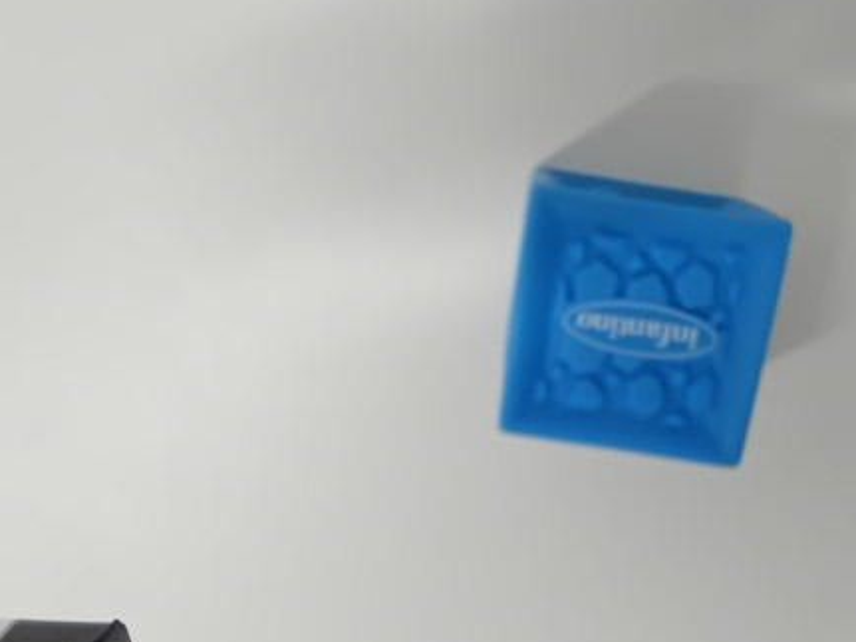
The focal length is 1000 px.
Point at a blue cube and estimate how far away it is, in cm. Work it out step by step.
Position in the image: (646, 285)
Edges: (516, 297), (769, 338)
Size in pixels = sqrt((769 - 516)^2 + (338 - 297)^2) = 256 px
True size: about 5.4 cm
Depth = focal length * true size / size in pixels = 1000 * 5.4 / 256 = 21.1 cm
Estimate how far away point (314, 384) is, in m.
0.265
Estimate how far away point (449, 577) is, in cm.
28.0
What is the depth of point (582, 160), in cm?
25.0
